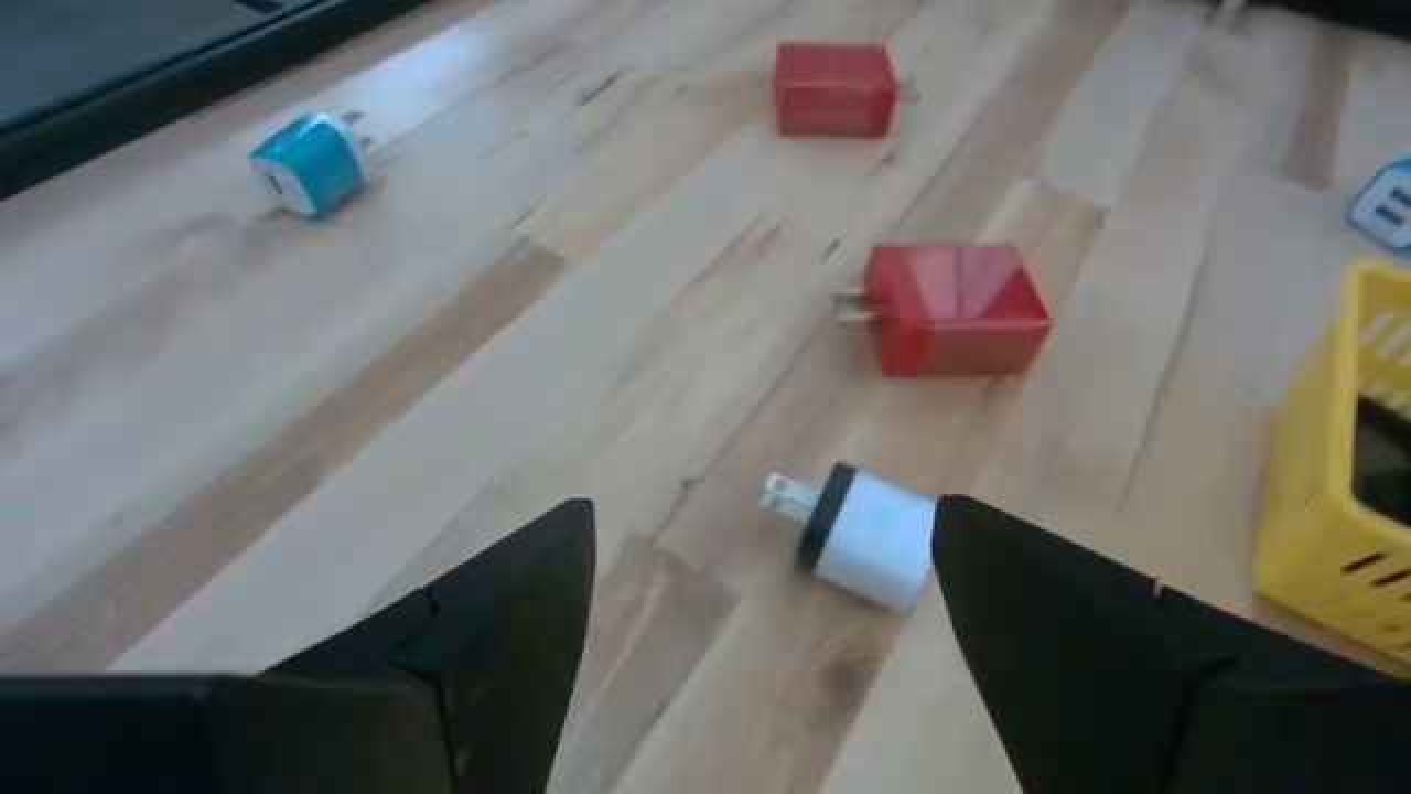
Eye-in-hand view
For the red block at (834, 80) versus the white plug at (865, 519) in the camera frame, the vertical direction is up.
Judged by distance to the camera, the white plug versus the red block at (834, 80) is closer.
